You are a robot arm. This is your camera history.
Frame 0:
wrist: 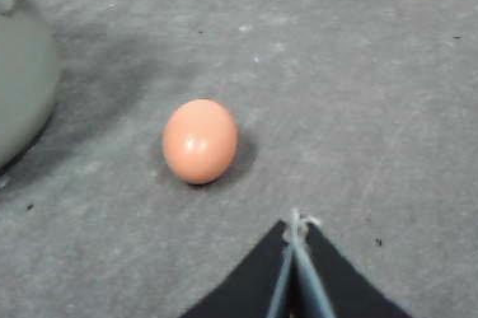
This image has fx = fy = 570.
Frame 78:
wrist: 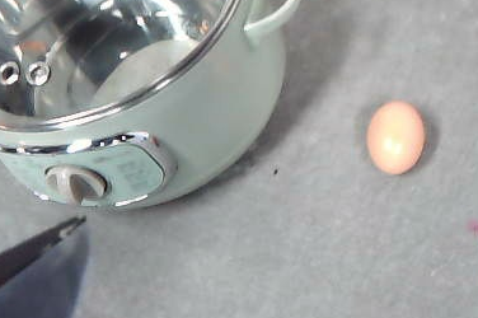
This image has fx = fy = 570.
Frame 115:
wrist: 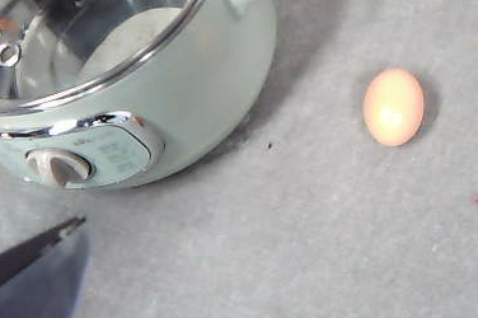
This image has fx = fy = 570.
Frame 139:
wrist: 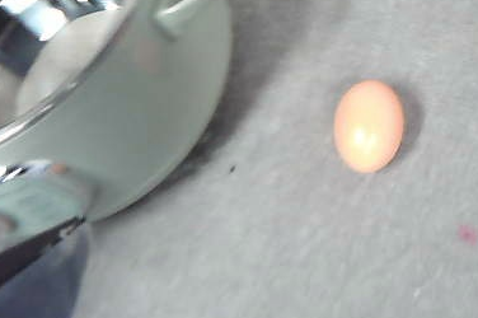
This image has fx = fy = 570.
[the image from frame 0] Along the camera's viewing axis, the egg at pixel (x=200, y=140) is 31.6 cm out.
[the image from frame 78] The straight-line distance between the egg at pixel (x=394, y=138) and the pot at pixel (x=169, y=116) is 16.0 cm.
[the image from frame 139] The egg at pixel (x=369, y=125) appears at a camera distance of 33.9 cm.
